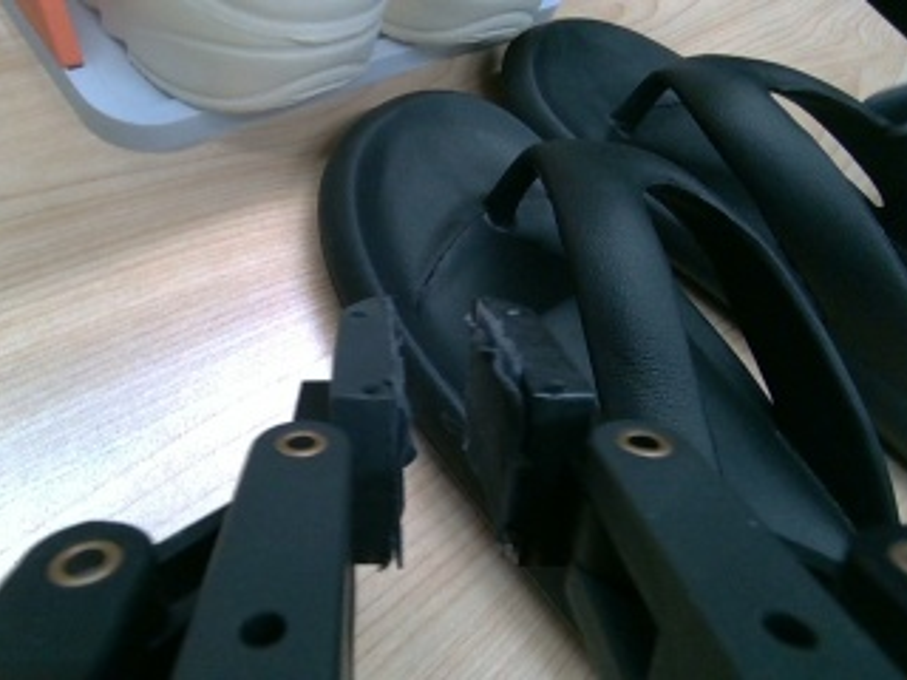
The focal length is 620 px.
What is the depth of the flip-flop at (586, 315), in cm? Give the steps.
True size ≈ 15.7 cm
Endpoints: (325, 259), (843, 371)
Size in pixels = √((843 − 325)² + (371 − 259)²) = 530 px
Depth = focal length × true size ÷ size in pixels = 620 × 15.7 ÷ 530 = 18.4 cm
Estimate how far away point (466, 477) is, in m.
0.174
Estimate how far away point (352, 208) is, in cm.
19.1
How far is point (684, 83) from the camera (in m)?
0.207
